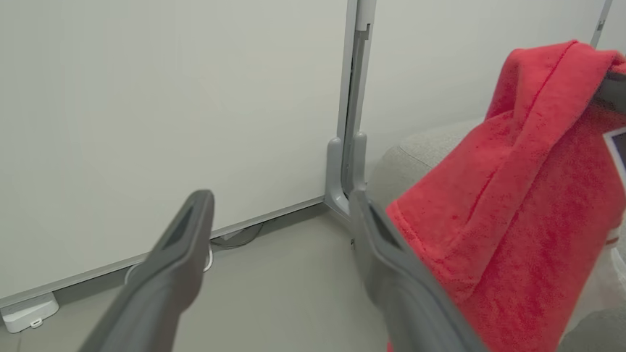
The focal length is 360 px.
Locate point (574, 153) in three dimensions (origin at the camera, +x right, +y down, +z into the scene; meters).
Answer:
(0.113, -0.010, 0.156)

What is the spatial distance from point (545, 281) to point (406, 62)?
2.607 feet

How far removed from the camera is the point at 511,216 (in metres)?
0.159

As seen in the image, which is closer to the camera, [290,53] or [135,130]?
[135,130]

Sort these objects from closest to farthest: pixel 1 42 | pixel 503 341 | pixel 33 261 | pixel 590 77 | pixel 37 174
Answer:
pixel 590 77
pixel 503 341
pixel 1 42
pixel 37 174
pixel 33 261

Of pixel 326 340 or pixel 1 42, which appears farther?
pixel 326 340

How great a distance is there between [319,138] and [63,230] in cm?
55.0

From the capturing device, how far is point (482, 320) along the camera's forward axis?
0.176m

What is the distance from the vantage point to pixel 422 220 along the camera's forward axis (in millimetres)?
195

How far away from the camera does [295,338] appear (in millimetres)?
645

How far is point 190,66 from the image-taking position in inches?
23.77

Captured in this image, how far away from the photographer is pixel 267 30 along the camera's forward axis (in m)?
0.652

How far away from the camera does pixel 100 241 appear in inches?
25.43

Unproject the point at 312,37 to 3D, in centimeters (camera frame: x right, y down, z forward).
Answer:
(-0.1, -28.0, 71.0)

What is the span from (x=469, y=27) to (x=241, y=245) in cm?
81.3

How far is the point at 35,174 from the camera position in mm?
539

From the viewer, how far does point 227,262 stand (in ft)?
2.646

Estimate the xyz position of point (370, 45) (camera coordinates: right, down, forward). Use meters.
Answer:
(0.129, -0.292, 0.798)

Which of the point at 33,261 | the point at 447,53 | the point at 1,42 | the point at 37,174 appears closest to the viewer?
the point at 1,42

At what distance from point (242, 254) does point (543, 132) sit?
761 millimetres

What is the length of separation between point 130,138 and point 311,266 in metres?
0.468

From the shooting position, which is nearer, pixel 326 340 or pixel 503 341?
pixel 503 341

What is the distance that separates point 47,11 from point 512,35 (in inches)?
44.46
